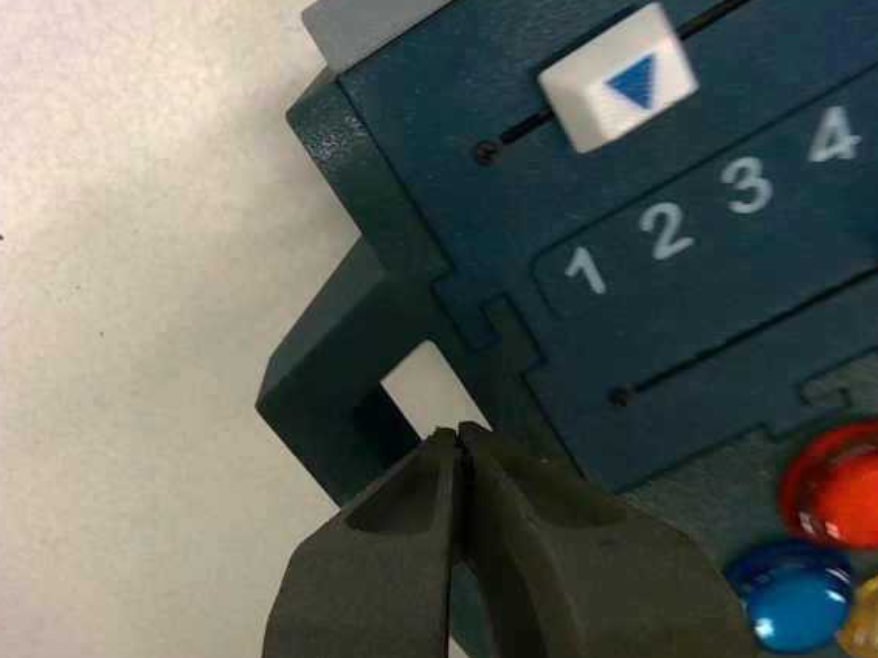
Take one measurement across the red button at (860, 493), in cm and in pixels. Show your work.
Physical size ≈ 2.8 cm
Opposite edges: (860, 421), (860, 548)
Size in the image = 548 - 421 = 127 px
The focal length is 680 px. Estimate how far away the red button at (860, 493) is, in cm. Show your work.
Depth = focal length * physical size / size in the image = 680 * 2.8 / 127 = 15.0 cm
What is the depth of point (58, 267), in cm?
20.6
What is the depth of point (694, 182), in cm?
11.5
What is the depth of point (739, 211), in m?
0.117
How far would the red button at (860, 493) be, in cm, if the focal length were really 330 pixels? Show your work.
Depth = focal length * physical size / size in the image = 330 * 2.8 / 127 = 7.3 cm
